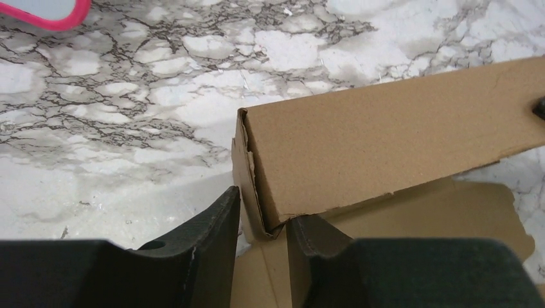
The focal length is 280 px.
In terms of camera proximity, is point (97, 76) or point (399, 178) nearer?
point (399, 178)

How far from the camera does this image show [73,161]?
6.88 inches

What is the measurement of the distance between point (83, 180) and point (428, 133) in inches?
7.78

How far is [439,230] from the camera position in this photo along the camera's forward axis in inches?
8.53

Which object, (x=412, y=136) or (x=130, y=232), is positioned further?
(x=130, y=232)

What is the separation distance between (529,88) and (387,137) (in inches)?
3.57

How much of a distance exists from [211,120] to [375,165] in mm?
129

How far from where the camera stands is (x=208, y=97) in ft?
0.69

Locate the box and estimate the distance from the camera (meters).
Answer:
(385,141), 0.122 meters

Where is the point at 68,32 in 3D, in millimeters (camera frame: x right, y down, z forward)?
(-149, -90, 199)

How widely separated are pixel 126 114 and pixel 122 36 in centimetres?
6.5

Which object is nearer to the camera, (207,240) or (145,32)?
(207,240)

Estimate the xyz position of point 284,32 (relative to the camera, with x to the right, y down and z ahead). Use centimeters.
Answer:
(0.8, -11.0, 24.5)

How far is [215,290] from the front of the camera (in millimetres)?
81

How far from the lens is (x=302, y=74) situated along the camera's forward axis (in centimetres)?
23.6

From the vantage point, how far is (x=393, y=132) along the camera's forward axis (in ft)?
0.41

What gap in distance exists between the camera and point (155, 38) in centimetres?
21.3

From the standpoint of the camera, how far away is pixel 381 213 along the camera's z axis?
208mm
